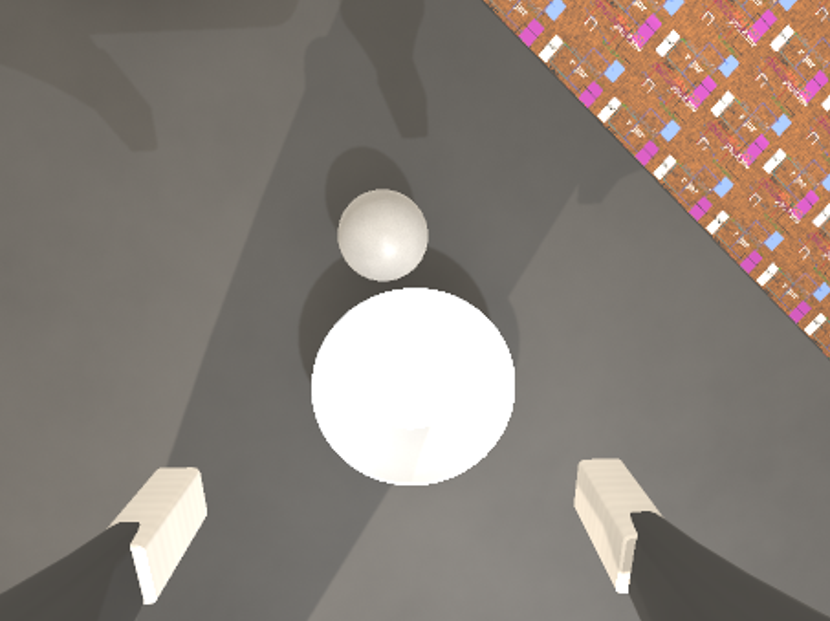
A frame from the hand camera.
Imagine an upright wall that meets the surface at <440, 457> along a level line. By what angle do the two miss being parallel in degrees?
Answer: ~35 degrees
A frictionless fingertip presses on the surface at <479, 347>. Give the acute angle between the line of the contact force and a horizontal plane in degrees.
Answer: ~37 degrees
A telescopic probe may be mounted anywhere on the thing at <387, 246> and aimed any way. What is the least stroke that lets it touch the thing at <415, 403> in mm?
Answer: ~6 millimeters
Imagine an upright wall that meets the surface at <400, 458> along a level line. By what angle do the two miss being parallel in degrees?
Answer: ~36 degrees
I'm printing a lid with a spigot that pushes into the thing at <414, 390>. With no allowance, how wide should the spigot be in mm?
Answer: ~99 millimeters
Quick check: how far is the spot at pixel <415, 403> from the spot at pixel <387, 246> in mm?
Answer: ~95 millimeters
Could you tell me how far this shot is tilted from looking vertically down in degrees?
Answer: ~8 degrees
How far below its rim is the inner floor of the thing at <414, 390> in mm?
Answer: ~27 millimeters
